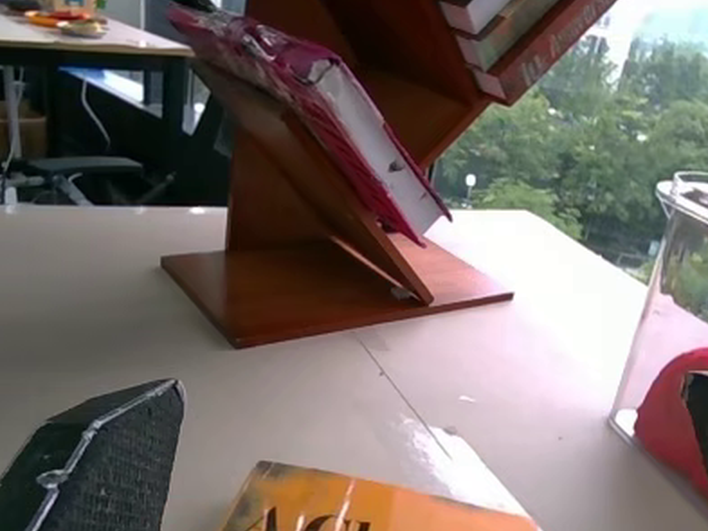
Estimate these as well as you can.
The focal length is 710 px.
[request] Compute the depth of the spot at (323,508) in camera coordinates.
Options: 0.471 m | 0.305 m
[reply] 0.305 m
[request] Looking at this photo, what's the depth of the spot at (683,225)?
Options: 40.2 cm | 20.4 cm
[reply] 40.2 cm
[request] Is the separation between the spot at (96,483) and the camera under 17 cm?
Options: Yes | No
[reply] Yes
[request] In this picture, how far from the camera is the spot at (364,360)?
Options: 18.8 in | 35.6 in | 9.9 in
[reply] 18.8 in
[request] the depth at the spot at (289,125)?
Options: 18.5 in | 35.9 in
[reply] 18.5 in
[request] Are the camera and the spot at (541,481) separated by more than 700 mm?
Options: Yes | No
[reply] No
